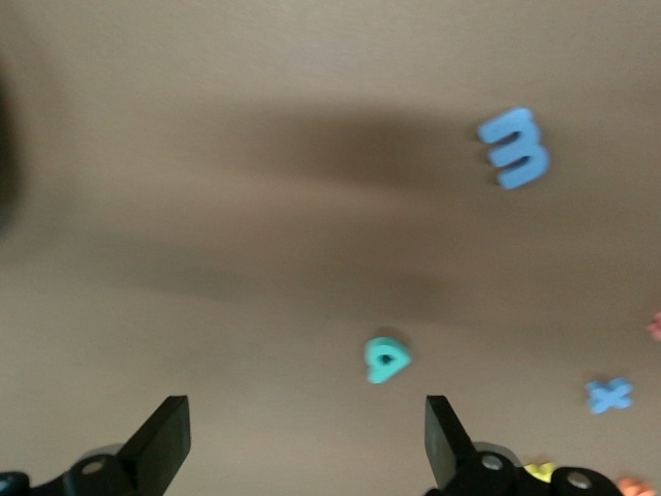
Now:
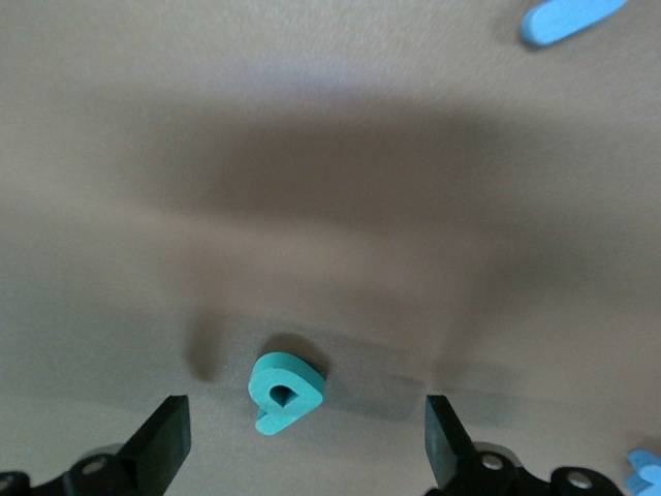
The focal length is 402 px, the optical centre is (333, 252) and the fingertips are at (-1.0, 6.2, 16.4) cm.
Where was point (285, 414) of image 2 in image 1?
[386, 371]
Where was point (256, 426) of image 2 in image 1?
[369, 378]
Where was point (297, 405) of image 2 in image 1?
[395, 365]
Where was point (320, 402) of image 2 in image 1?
[409, 362]
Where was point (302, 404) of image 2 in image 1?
[397, 364]
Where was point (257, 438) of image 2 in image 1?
[366, 385]
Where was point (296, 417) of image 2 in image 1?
[394, 372]
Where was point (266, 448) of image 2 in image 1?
[374, 392]
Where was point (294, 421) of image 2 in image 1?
[393, 374]
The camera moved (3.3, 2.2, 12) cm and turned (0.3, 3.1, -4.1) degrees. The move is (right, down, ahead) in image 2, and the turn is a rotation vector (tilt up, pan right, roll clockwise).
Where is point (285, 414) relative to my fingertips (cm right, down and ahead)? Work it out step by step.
Same point in image 1: (386, 371)
Lens distortion: small
Corrected for the turn = (386, 371) rotated by (-0.3, -3.1, 4.1) degrees = (355, 375)
Disparity in x = 355 − 285 = 70 px
Pixels from centre = 355 − 333 = 22 px
Depth = (focal length × move right − pixels from centre × move ahead) / disparity = (402 × 3.3 − 22 × 12) / 70 = (1326.6 − 264) / 70 = 1062.6 / 70 = 15.2 cm
Right of the camera = (x − centre x) × depth / focal length = (285 − 333) × 15.2 / 402 = -1.8 cm
Down from the camera = (y − centre y) × depth / focal length = (414 − 252) × 15.2 / 402 = 6.1 cm
From the fingertips = (right, down, depth) − fingertips = (-1.8, 6.1, 15.2) − (-1.0, 6.2, 16.4) = (-0.8, -0.1, -1.2) cm
Between the fingers? yes
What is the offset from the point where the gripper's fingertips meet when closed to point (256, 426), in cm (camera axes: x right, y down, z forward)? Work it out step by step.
Same point in image 1: (369, 378)
Lens distortion: small
Corrected for the turn = (369, 378) rotated by (-0.3, -3.1, 4.1) degrees = (338, 381)
Disparity in x = 338 − 256 = 82 px
Pixels from centre = 338 − 333 = 5 px
Depth = (focal length × move right − pixels from centre × move ahead) / disparity = (402 × 3.3 − 5 × 12) / 82 = (1326.6 − 60) / 82 = 1266.6 / 82 = 15.4 cm
Right of the camera = (x − centre x) × depth / focal length = (256 − 333) × 15.4 / 402 = -2.9 cm
Down from the camera = (y − centre y) × depth / focal length = (426 − 252) × 15.4 / 402 = 6.7 cm
From the fingertips = (right, down, depth) − fingertips = (-2.9, 6.7, 15.4) − (-1.0, 6.2, 16.4) = (-1.9, 0.5, -1.0) cm
Between the fingers? yes
